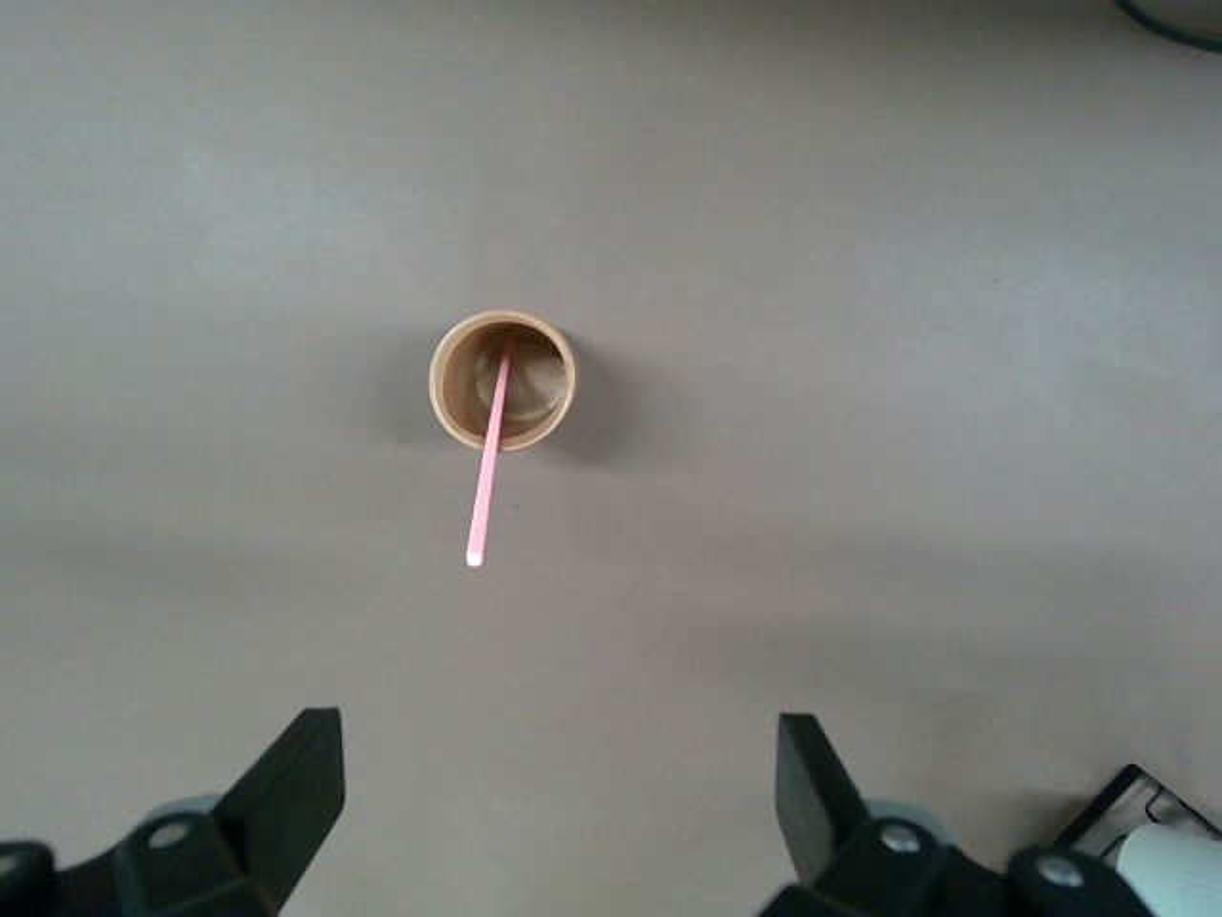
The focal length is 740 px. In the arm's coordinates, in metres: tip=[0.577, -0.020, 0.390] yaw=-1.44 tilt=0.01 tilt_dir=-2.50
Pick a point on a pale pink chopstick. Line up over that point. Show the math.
Pale pink chopstick: at (482, 511)
Going straight down, the gripper lands at: (593, 476)
Error right in the image ≈ -0.053 m
Error up in the image ≈ 0.011 m (measured parallel to the ground, though from here the point appears below the landing spot)
Image right, in the arm's axes = (cos(yaw), sin(yaw)) = (cos(-1.44), sin(-1.44)) = (0.130, -0.991)
Image up, in the arm's axes = (-sin(yaw), cos(yaw)) = (0.991, 0.130)
Move = error right × image right + error up × image up = -0.053 × (0.130, -0.991) + 0.011 × (0.991, 0.130) = (0.004, 0.054) m
Target = tip + move = (0.577, -0.020) + (0.004, 0.054) = (0.581, 0.034) m
Length of the move = √(0.004² + 0.054²) = 0.054 m
Lined up to begin with (within 0.02 m)? 0.054 ≥ 0.02, so no
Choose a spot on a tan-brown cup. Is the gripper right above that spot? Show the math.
Tan-brown cup: at (531, 405)
Going straight down, the gripper lands at: (593, 476)
Error right in the image ≈ -0.044 m
Error up in the image ≈ 0.054 m
Image right, in the arm's axes = (cos(yaw), sin(yaw)) = (cos(-1.44), sin(-1.44)) = (0.130, -0.991)
Image up, in the arm's axes = (-sin(yaw), cos(yaw)) = (0.991, 0.130)
Move = error right × image right + error up × image up = -0.044 × (0.130, -0.991) + 0.054 × (0.991, 0.130) = (0.048, 0.051) m
Target = tip + move = (0.577, -0.020) + (0.048, 0.051) = (0.625, 0.031) m
Length of the move = √(0.048² + 0.051²) = 0.070 m
Lined up (within 0.02 m)? 0.070 ≥ 0.02, so no
